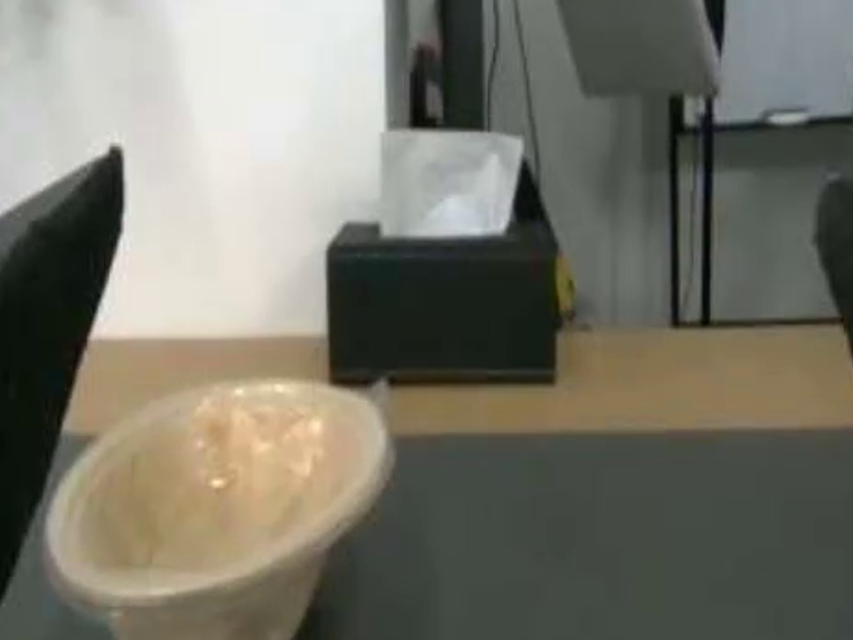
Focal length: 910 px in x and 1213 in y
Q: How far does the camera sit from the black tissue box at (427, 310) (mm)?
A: approximately 781 millimeters
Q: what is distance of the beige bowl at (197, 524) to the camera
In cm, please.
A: approximately 48.6 centimeters
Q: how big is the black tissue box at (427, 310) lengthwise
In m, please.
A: approximately 0.195 meters
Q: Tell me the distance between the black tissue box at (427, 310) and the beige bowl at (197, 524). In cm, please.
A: approximately 33.0 centimeters
